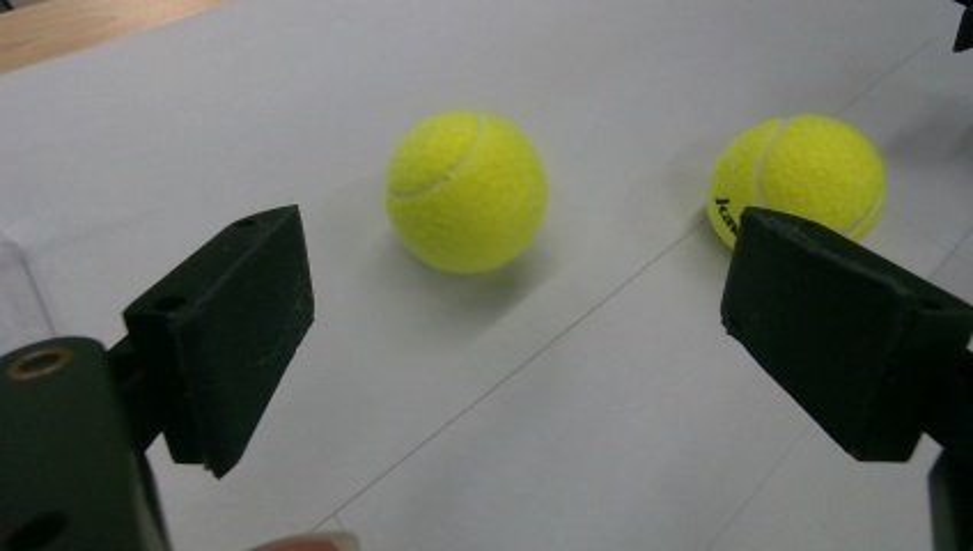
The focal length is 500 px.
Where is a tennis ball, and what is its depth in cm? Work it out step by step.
Position in the image: (466, 182)
Opposite edges: (386, 191), (547, 191)
Span in the image = 547 − 386 = 161 px
Real span ≈ 6.2 cm
Distance from the camera = focal length × real span / span in the image = 500 × 6.2 / 161 = 19.3 cm
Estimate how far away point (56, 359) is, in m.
0.064
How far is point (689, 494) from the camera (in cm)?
18.4
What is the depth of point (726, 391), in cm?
20.6
